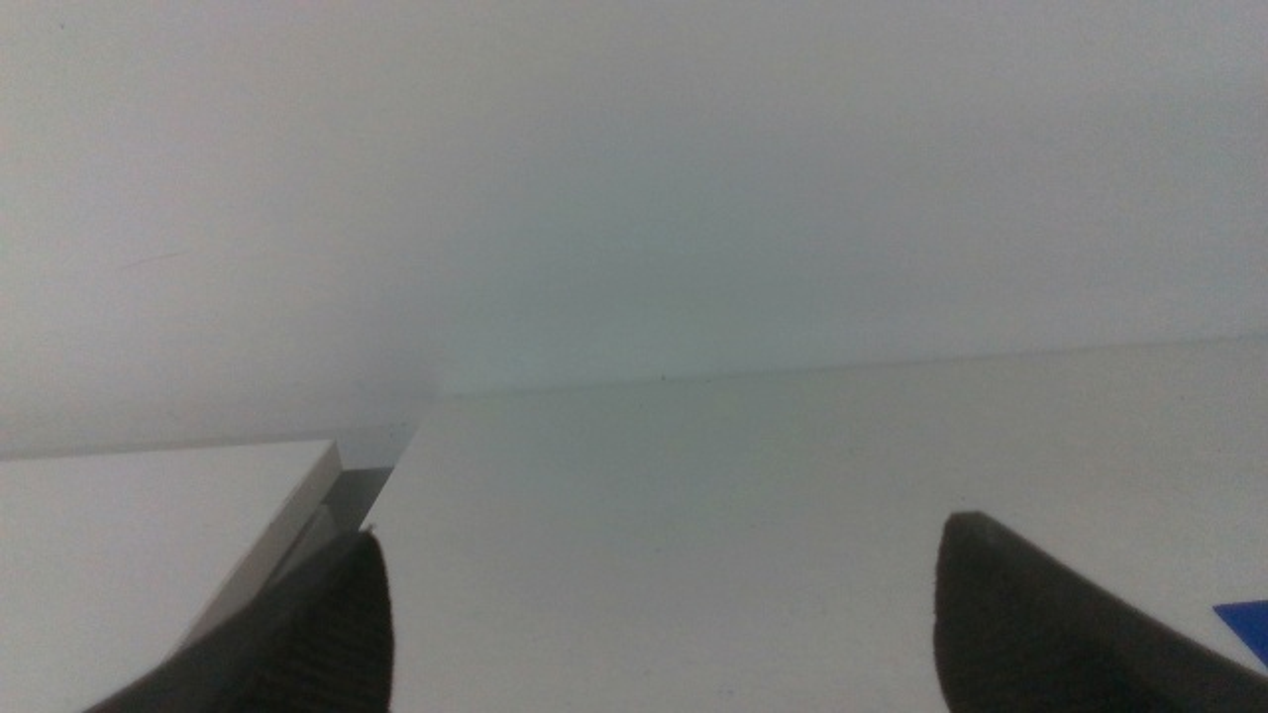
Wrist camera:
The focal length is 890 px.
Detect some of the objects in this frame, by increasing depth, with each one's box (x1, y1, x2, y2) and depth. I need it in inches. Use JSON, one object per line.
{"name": "white table", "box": [369, 345, 1268, 713], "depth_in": 18.2}
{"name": "white table", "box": [0, 442, 341, 713], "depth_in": 19.8}

